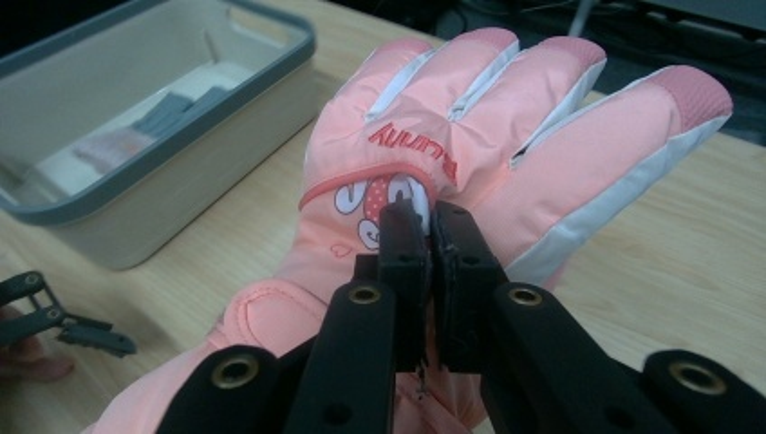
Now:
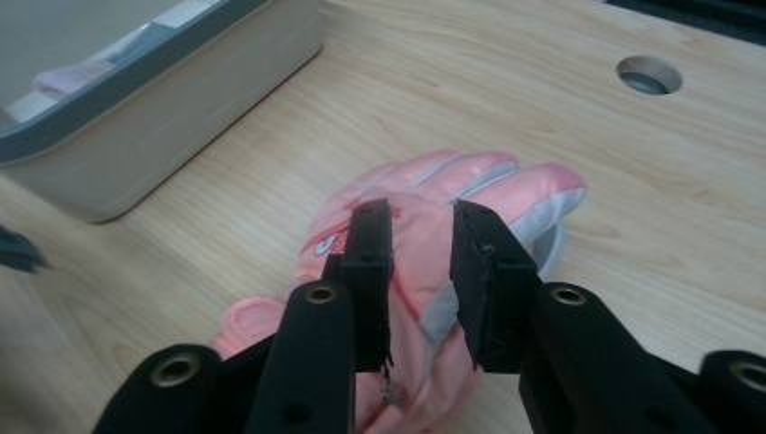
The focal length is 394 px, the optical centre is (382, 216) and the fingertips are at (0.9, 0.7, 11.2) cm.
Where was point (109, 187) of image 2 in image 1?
[133, 240]
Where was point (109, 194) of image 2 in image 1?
[132, 245]
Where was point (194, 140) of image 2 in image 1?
[205, 197]
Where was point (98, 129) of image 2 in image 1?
[131, 195]
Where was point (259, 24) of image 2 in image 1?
[265, 101]
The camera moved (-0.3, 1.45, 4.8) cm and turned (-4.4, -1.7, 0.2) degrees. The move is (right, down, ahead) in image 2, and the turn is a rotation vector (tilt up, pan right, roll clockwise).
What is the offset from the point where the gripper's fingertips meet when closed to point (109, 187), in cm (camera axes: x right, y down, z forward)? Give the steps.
In image 1: (133, 240)
Lens distortion: small
With the camera's turn undone = (133, 240) rotated by (4.4, 1.7, -0.2) degrees = (150, 210)
Disparity in x = 150 − 109 = 41 px
Pixels from centre = 150 − 382 = -232 px
Depth = (focal length × move right − pixels from centre × move ahead) ÷ disparity = (394 × (-0.3) − (-232) × 4.8) ÷ 41 = (-118.2 − (-1113.6)) ÷ 41 = 995.4 ÷ 41 = 24.3 cm
Right of the camera = (x − centre x) × depth ÷ focal length = (109 − 382) × 24.3 ÷ 394 = -16.8 cm
Down from the camera = (y − centre y) × depth ÷ focal length = (187 − 216) × 24.3 ÷ 394 = -1.8 cm
Offset = (right, down, depth) − fingertips = (-16.8, -1.8, 24.3) − (0.9, 0.7, 11.2) = (-17.7, -2.5, 13.1) cm
Would the fingertips close on that exact spot? no
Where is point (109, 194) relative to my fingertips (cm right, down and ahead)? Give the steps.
In image 1: (132, 245)
Lens distortion: small
With the camera's turn undone = (132, 245) rotated by (4.4, 1.7, -0.2) degrees = (149, 215)
Disparity in x = 149 − 109 = 40 px
Pixels from centre = 149 − 382 = -233 px
Depth = (focal length × move right − pixels from centre × move ahead) ÷ disparity = (394 × (-0.3) − (-233) × 4.8) ÷ 40 = (-118.2 − (-1118.4)) ÷ 40 = 1000.2 ÷ 40 = 25.0 cm
Right of the camera ≈ -17.5 cm
Down from the camera ≈ -1.4 cm
Offset = (right, down, depth) − fingertips = (-17.5, -1.4, 25.0) − (0.9, 0.7, 11.2) = (-18.4, -2.1, 13.8) cm
Would the fingertips close on that exact spot? no
